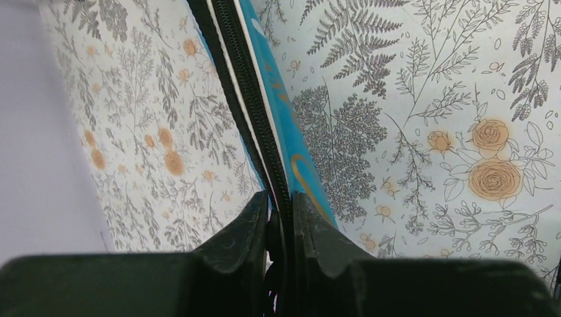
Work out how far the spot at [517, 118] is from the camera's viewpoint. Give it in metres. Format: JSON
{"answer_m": 0.246}
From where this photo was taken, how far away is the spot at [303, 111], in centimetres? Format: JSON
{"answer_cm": 34.1}
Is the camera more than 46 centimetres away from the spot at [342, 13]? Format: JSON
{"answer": false}
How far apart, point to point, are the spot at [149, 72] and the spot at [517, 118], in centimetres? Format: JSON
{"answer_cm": 43.0}
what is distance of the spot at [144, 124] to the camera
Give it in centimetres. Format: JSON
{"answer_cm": 48.3}
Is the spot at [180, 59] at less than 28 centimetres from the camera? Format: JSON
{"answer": false}
